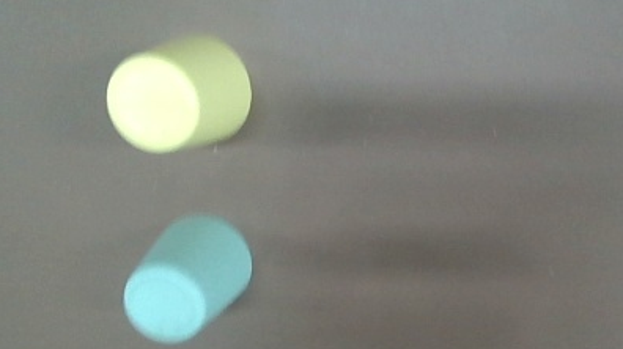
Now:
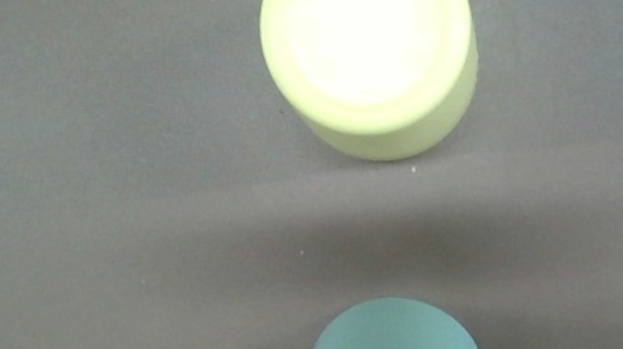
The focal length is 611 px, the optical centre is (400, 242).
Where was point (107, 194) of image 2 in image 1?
[49, 140]
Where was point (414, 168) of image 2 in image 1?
[216, 147]
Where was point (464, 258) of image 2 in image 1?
[243, 198]
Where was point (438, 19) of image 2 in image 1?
[182, 106]
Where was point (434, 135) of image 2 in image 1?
[214, 138]
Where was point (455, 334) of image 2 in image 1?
[231, 238]
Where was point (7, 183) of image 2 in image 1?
out of view
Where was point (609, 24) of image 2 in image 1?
[323, 82]
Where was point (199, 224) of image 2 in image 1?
[99, 163]
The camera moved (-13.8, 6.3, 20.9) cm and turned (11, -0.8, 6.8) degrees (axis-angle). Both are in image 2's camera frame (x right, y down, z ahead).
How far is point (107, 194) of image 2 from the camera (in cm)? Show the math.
Match in image 1: (49, 140)
Lens distortion: small
Without the rotation = (49, 140) rotated by (-11, 0.8, -6.8) degrees = (60, 299)
Shift in y = 299 - 194 = 105 px
Pixels from centre = 299 - 242 = 57 px
Depth = (focal length * move down - pixels from centre * move ahead) / shift = (611 * 6.3 - 57 * 20.9) / 105 = (3849.3 - 1191.3) / 105 = 2658 / 105 = 25.3 cm
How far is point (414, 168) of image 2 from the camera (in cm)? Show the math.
Match in image 1: (216, 147)
Lens distortion: small
Without the rotation = (216, 147) rotated by (-11, 0.8, -6.8) degrees = (224, 287)
Shift in x = 224 - 414 = -190 px
Pixels from centre = 224 - 400 = -176 px
Depth = (focal length * move right - pixels from centre * move ahead) / shift = (611 * (-13.8) - (-176) * 20.9) / (-190) = (-8431.8 - (-3678.4)) / (-190) = -4753.4 / (-190) = 25.0 cm
